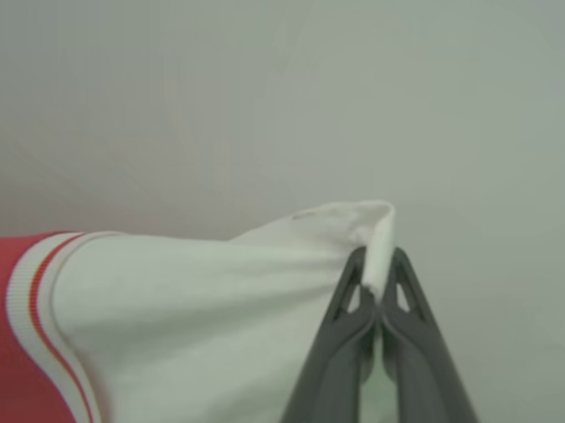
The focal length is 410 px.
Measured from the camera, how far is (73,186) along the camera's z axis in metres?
0.336

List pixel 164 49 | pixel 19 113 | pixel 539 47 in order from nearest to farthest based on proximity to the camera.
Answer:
pixel 539 47, pixel 164 49, pixel 19 113

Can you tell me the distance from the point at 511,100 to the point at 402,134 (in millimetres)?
73

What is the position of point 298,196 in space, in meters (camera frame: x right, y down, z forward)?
(0.012, -0.011, 0.300)

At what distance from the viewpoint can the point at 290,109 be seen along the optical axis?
0.275 meters

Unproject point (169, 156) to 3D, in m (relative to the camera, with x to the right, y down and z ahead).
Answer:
(-0.076, -0.038, 0.308)

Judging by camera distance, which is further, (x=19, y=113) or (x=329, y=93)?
(x=19, y=113)

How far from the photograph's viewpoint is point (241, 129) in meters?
0.288

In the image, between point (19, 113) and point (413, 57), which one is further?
point (19, 113)

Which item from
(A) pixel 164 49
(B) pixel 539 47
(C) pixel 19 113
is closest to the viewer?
(B) pixel 539 47

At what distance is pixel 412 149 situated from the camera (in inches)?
10.51

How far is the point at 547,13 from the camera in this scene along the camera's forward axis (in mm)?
217

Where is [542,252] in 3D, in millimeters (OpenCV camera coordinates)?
(194, 30, 275)

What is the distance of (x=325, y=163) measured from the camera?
0.285 metres

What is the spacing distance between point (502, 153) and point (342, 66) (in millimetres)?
120

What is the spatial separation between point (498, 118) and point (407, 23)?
0.082 m

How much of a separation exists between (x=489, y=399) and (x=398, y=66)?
1.010ft

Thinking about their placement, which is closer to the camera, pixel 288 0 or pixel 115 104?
pixel 288 0

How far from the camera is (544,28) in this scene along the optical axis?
220mm

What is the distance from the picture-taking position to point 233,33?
264 mm

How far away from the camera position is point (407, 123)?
26.1 centimetres

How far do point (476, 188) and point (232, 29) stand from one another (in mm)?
188

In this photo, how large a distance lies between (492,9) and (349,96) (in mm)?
98
